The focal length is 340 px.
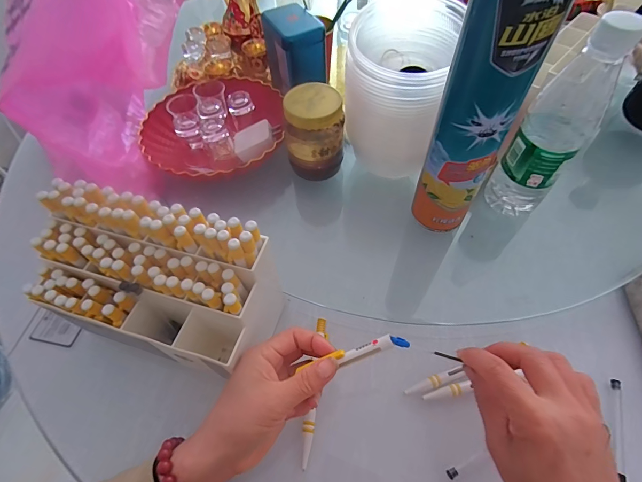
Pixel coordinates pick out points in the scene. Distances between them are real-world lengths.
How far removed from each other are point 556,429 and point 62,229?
40.3 centimetres

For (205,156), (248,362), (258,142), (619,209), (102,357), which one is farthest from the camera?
(619,209)

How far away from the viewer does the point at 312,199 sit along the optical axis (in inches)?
21.22

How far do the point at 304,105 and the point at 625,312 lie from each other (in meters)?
0.43

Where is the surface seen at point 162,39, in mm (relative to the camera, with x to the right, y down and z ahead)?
(-158, -201, 339)

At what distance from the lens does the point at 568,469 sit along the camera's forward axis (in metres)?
0.20

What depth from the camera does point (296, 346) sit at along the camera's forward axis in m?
0.30

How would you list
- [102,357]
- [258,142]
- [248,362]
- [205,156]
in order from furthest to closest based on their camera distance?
[205,156] → [258,142] → [102,357] → [248,362]

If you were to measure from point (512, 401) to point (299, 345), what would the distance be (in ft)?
0.53

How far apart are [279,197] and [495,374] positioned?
14.98 inches

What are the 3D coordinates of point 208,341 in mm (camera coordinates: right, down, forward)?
(-102, 91, 309)

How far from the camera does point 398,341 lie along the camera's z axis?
0.27 meters

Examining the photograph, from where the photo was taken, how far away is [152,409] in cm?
34.3

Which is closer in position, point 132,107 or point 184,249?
point 184,249

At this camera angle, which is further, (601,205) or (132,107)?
(601,205)

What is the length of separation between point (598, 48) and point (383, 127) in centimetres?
19.4

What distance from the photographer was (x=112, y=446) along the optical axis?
324mm

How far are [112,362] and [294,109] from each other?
34.4cm

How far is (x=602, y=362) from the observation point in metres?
0.36

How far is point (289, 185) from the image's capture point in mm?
520

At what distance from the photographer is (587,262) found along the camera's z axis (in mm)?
418

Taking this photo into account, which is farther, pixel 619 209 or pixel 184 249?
pixel 619 209

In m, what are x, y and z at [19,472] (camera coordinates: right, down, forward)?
(-0.908, 0.697, 1.026)
